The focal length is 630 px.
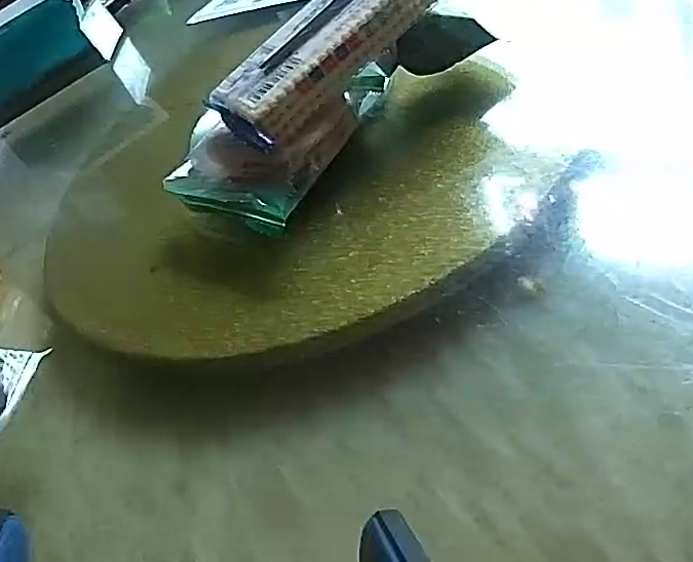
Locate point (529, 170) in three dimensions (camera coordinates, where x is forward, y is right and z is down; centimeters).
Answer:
(24.3, 7.4, -4.4)

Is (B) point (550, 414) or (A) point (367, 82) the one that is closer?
(B) point (550, 414)

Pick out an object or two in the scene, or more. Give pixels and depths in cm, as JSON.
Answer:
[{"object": "round green mat", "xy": [304, 268], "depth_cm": 24.5}]

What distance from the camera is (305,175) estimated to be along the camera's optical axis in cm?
25.1

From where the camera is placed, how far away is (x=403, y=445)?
198 millimetres

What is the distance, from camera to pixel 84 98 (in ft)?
1.699

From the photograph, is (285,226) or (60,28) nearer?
(285,226)

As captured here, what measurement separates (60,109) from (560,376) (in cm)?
50.7

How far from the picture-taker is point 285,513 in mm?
196

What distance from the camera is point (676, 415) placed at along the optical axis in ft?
0.554

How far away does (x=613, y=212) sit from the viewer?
0.227 meters

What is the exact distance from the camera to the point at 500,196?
23.6 cm

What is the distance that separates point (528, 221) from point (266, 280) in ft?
0.343

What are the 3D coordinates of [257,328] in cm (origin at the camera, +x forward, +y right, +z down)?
(23.4, -3.3, 1.8)

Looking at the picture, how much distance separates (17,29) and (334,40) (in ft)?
1.304

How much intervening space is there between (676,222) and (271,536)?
0.182 metres

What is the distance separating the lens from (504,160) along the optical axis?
249mm

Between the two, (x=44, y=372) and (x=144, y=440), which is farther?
(x=44, y=372)
